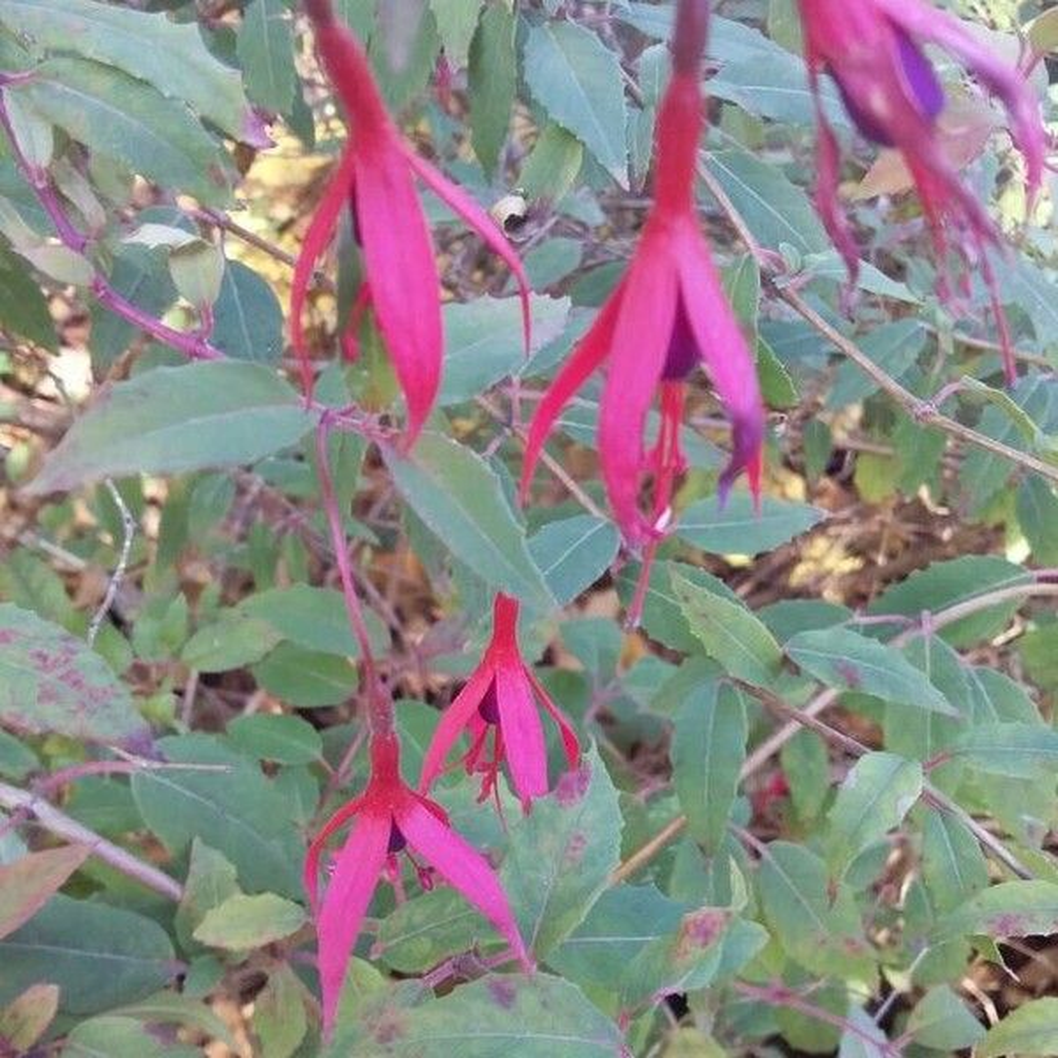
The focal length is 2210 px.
Input: Give me the range from the camera to the green leaf at (177, 424).
A) 301 mm
B) 137 mm
Output: A
Input: Is the twig at (119, 566) nearer to the camera than point (521, 898), or the other way round?
A) the twig at (119, 566)
B) point (521, 898)
Output: B
Input: Is point (254, 868) set back farther from the camera than the green leaf with reddish edge at (480, 1023)?
A) Yes
B) No
Output: A
Input: What's the straight distance from point (254, 868) over to the green leaf with reddish edge at (480, 1023)?
A) 114 mm
B) 57 mm
Output: A
Input: How far into the scene is point (240, 291), counting from the camera?
A) 67 mm
B) 255 mm
C) 496 mm
D) 131 mm
Output: C
Input: Report the depth value at point (383, 238).
A) 696 mm
B) 434 mm
C) 1116 mm
D) 271 mm
Output: D
